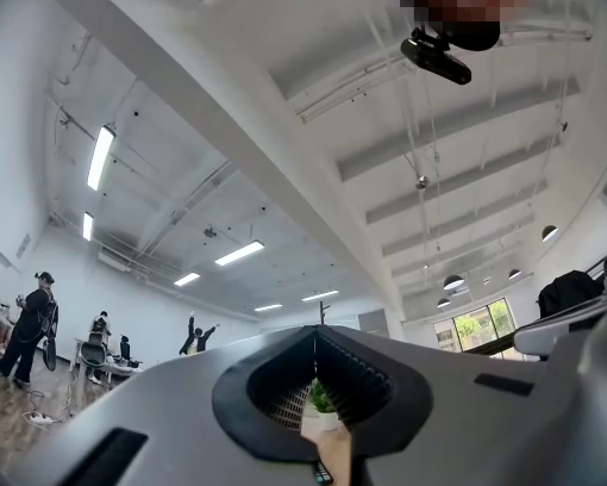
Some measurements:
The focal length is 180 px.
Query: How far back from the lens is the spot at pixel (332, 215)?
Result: 1.86 meters.
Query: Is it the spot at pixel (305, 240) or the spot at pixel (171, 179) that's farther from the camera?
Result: The spot at pixel (305, 240).
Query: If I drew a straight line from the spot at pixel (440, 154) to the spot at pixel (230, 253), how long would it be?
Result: 4.34 meters.
